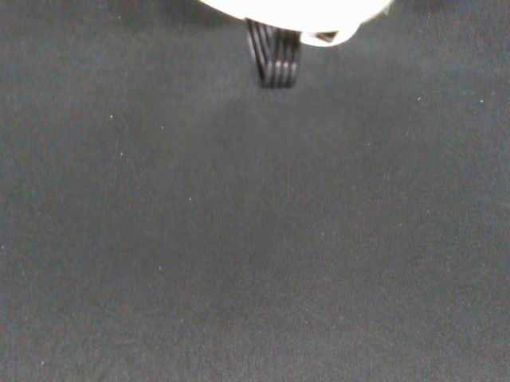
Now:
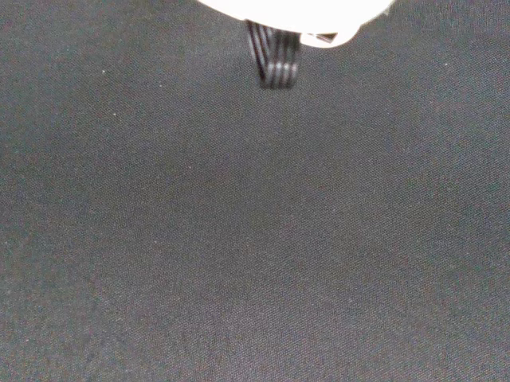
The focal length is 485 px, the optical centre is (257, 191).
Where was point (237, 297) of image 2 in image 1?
[235, 317]
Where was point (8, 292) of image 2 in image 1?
[25, 319]
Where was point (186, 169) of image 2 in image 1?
[186, 200]
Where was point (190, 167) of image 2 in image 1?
[190, 199]
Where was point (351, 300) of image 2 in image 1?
[342, 317]
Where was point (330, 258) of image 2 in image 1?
[321, 278]
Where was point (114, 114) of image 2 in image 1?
[121, 154]
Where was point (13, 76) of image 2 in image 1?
[30, 123]
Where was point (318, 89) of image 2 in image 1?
[304, 125]
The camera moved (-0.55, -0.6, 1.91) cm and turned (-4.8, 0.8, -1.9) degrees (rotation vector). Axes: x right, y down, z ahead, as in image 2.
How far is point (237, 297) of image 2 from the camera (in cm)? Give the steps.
In image 1: (235, 317)
Lens distortion: small
With the camera's turn undone = (235, 317) rotated by (4.8, -0.8, 1.9) degrees = (225, 274)
Disparity in y = 274 - 297 = -23 px
Pixels from centre = 274 - 191 = 83 px
Depth = (focal length * move down - pixels from centre * move ahead) / disparity = (485 * (-0.6) - 83 * 1.91) / (-23) = (-291 - 158.53) / (-23) = -449.53 / (-23) = 19.5 cm
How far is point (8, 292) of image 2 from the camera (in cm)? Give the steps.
In image 1: (25, 319)
Lens distortion: small
With the camera's turn undone = (25, 319) rotated by (4.8, -0.8, 1.9) degrees = (17, 269)
Disparity in y = 269 - 292 = -23 px
Pixels from centre = 269 - 191 = 78 px
Depth = (focal length * move down - pixels from centre * move ahead) / disparity = (485 * (-0.6) - 78 * 1.91) / (-23) = (-291 - 148.98) / (-23) = -439.98 / (-23) = 19.1 cm
